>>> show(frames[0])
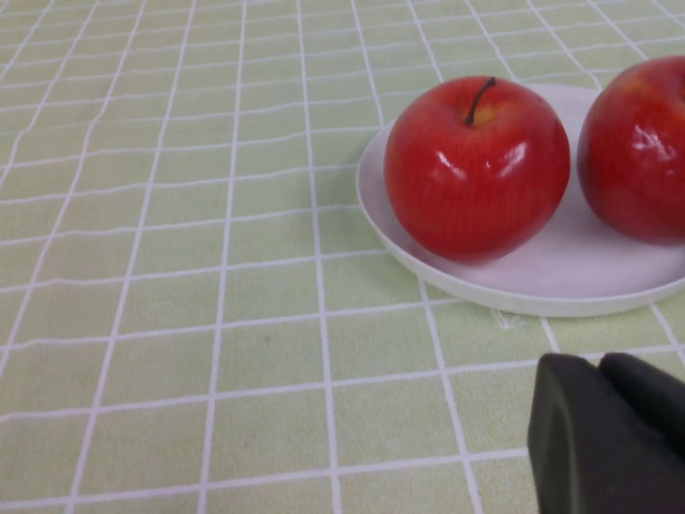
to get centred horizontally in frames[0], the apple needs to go left.
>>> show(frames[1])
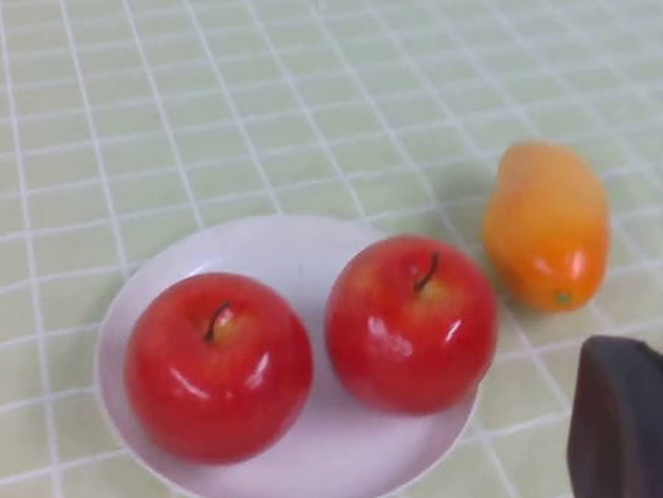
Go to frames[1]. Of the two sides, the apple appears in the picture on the left.
